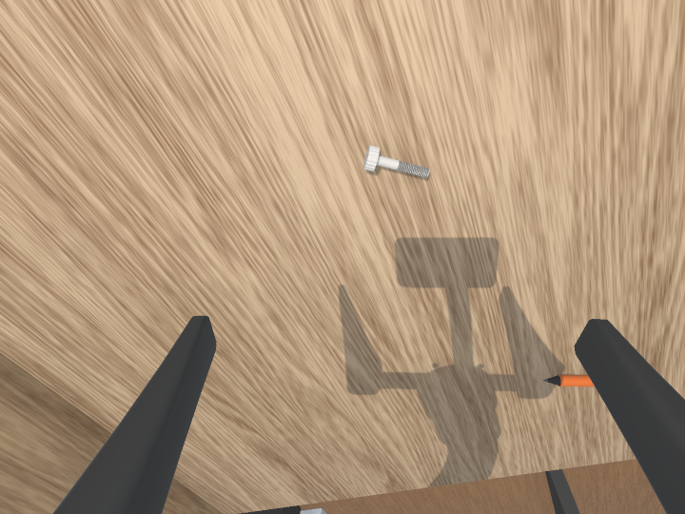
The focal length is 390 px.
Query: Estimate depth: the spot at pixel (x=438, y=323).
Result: approximately 12.5 inches
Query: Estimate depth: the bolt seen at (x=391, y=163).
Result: approximately 9.0 inches
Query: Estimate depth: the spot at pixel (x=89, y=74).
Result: approximately 8.5 inches
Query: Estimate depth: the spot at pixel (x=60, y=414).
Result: approximately 15.8 inches
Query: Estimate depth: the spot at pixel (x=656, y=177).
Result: approximately 9.3 inches
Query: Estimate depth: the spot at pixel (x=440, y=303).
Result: approximately 12.0 inches
